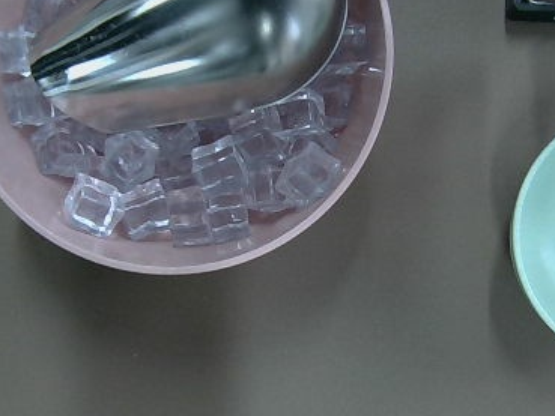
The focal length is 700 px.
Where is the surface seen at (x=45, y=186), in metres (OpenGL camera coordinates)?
(-0.116, 0.010, -0.356)

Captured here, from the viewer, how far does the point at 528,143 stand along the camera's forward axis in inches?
16.19

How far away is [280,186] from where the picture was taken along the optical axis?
355 millimetres

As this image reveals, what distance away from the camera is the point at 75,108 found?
1.113ft

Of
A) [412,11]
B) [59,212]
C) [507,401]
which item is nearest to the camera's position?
[59,212]

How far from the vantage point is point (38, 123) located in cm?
36.1

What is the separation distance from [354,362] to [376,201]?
0.313ft

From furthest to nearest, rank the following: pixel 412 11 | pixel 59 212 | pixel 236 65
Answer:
pixel 412 11
pixel 59 212
pixel 236 65

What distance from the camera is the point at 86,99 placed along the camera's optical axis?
335 millimetres

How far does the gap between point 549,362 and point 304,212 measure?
0.18 metres

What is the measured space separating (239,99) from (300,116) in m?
0.04

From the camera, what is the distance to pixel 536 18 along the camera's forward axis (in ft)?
1.36

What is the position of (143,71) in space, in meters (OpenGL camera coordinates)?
(-0.061, 0.062, -0.324)

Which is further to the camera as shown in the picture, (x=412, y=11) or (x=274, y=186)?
(x=412, y=11)

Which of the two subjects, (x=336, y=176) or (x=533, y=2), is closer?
(x=336, y=176)

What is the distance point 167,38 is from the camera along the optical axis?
0.32m

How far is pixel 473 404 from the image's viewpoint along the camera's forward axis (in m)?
0.40

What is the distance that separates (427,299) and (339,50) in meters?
0.15

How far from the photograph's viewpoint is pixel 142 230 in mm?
362

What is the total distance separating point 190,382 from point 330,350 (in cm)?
8.4

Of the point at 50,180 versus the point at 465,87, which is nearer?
the point at 50,180

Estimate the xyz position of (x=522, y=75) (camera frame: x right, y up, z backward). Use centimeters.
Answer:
(14.6, 7.9, -41.5)
